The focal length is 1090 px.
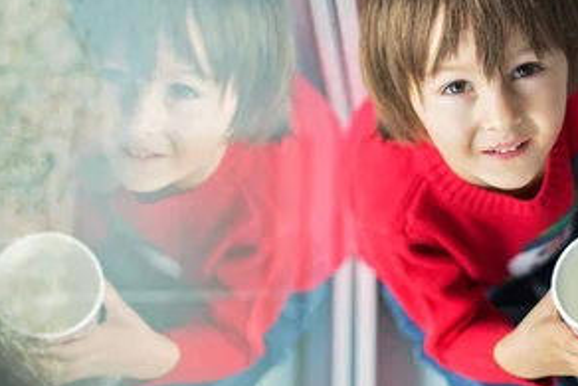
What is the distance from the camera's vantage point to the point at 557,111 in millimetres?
919

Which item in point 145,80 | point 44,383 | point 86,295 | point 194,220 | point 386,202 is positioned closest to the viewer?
point 44,383

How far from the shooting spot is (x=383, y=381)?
1.23m

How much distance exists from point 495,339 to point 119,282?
0.51 m

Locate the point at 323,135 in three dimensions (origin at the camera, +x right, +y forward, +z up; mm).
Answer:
(38, 1189, 63)

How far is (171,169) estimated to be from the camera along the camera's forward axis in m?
0.77

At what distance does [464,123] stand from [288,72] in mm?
191

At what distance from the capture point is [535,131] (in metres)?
0.92

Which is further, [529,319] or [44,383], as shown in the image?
[529,319]

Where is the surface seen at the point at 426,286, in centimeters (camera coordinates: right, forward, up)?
(13, 102, -9)

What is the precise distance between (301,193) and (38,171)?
67 centimetres

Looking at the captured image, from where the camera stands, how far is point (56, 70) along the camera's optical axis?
548 millimetres

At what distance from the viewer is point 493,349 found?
39.4 inches

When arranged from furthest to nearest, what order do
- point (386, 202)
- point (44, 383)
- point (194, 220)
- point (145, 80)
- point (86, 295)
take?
point (386, 202), point (194, 220), point (145, 80), point (86, 295), point (44, 383)

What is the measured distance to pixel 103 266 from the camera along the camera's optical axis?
22.3 inches

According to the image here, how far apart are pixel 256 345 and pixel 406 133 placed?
0.24 metres

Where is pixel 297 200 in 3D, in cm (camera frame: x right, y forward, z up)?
(1, 114, -1)

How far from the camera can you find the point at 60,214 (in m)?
0.51

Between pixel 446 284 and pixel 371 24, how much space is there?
260 millimetres

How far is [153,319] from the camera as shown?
0.65 m

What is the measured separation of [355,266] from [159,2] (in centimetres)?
60

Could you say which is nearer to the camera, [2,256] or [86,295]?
[2,256]

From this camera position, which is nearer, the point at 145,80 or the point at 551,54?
the point at 145,80
